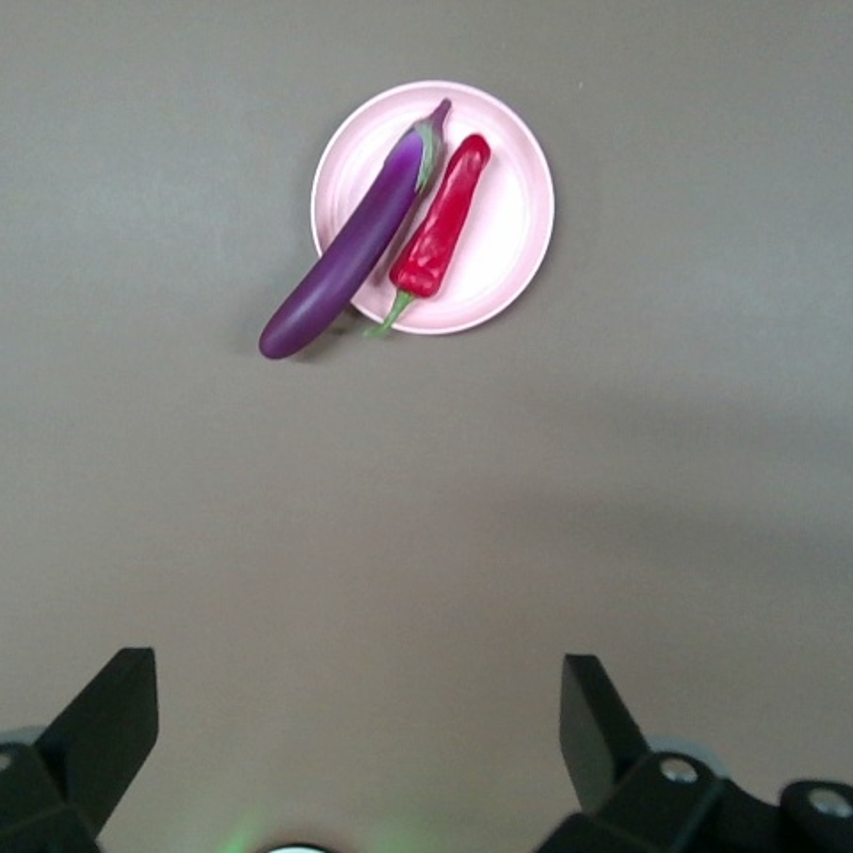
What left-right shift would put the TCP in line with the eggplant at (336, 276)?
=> left: 4.3 cm
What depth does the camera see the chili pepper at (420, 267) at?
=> 55.4 cm
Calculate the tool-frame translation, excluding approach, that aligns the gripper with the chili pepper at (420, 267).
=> right: 2.3 cm / up: 16.1 cm
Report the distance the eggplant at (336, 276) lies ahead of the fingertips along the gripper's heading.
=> 39.0 cm
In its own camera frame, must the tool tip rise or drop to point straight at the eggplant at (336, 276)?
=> up
